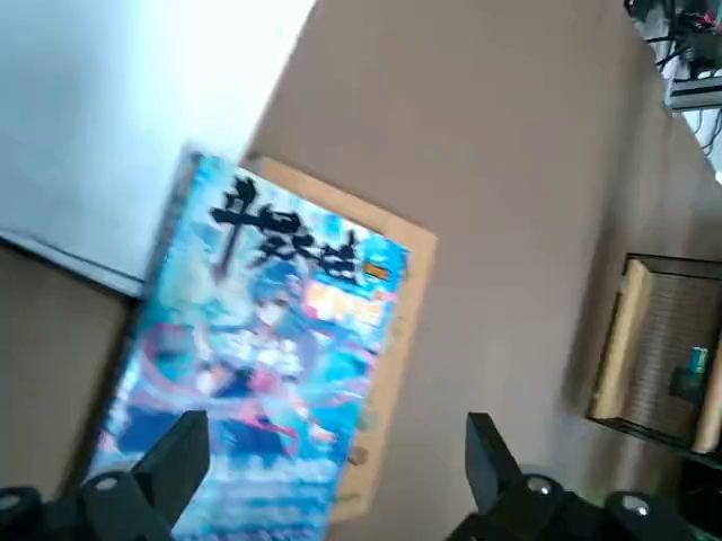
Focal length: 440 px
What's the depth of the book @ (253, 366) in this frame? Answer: 235 mm
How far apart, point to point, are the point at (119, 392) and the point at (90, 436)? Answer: 48 mm
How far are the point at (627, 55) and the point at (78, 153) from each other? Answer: 709 mm
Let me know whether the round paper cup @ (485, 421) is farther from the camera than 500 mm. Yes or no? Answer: no round paper cup in this image
